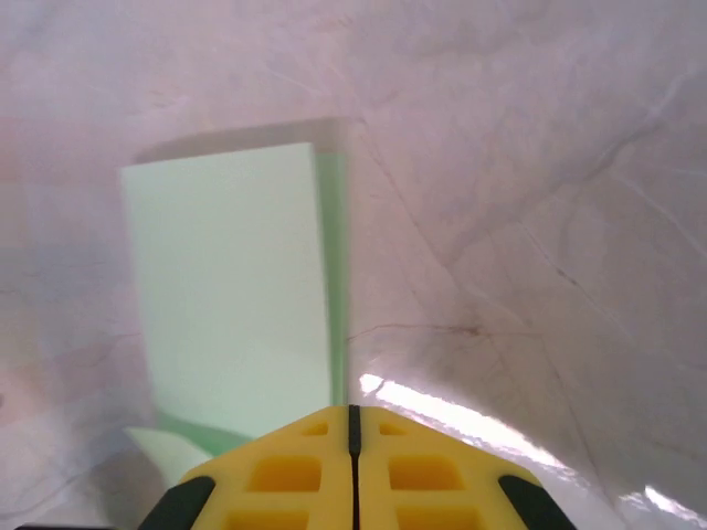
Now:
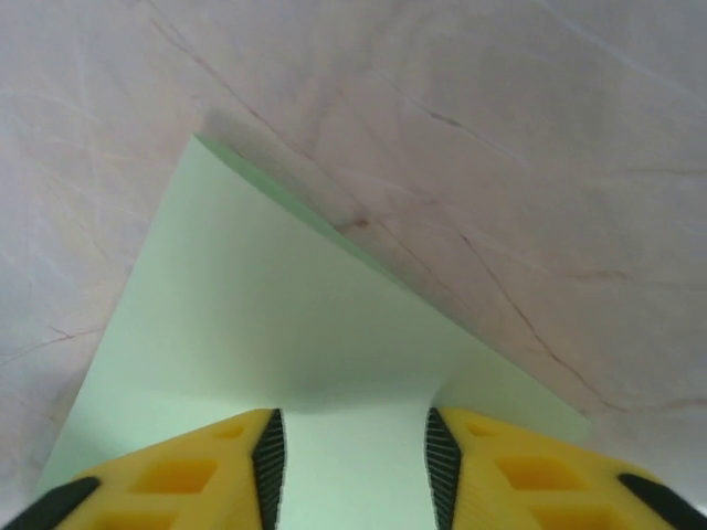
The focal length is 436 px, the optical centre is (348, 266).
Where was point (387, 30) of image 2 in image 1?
[540, 199]
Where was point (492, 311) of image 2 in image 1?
[563, 442]
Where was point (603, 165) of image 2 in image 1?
[698, 358]
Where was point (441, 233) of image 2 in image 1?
[538, 363]
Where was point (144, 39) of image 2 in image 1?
[351, 146]
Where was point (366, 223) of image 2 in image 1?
[477, 333]
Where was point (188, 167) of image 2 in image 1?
[349, 243]
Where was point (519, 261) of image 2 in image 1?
[600, 409]
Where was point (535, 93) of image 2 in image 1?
[650, 283]
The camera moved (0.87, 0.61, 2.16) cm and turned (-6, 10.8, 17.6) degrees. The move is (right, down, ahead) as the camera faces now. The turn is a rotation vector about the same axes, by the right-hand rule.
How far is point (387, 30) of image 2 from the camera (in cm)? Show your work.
In image 1: (540, 199)
Lens distortion: small
Corrected for the turn = (540, 199) rotated by (6, -10.8, -17.6) degrees = (419, 116)
Disparity in y = 116 - 30 = 86 px
Pixels from centre = 116 - 266 = -150 px
Depth = (focal length × move down - pixels from centre × move ahead) / disparity = (436 × 0.61 - (-150) × 2.16) / 86 = (265.96 - (-324)) / 86 = 589.96 / 86 = 6.9 cm
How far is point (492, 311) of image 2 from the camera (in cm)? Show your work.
In image 1: (563, 442)
Lens distortion: small
Corrected for the turn = (563, 442) rotated by (6, -10.8, -17.6) degrees = (496, 327)
Disparity in y = 327 - 311 = 16 px
Pixels from centre = 327 - 266 = 61 px
Depth = (focal length × move down - pixels from centre × move ahead) / disparity = (436 × 0.61 - 61 × 2.16) / 16 = (265.96 - 131.76) / 16 = 134.2 / 16 = 8.4 cm
